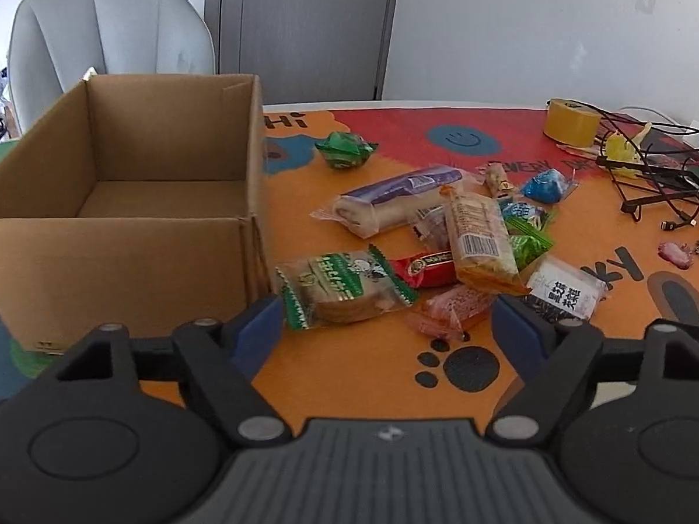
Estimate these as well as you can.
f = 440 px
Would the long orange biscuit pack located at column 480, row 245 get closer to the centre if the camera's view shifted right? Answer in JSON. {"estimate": "yes"}
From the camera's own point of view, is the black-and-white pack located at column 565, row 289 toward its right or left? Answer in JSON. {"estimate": "right"}
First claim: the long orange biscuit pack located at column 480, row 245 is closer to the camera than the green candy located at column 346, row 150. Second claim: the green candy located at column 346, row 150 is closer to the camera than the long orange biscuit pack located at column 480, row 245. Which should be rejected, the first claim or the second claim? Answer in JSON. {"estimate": "the second claim"}
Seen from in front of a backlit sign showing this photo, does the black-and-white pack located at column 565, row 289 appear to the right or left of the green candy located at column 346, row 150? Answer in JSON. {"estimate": "right"}
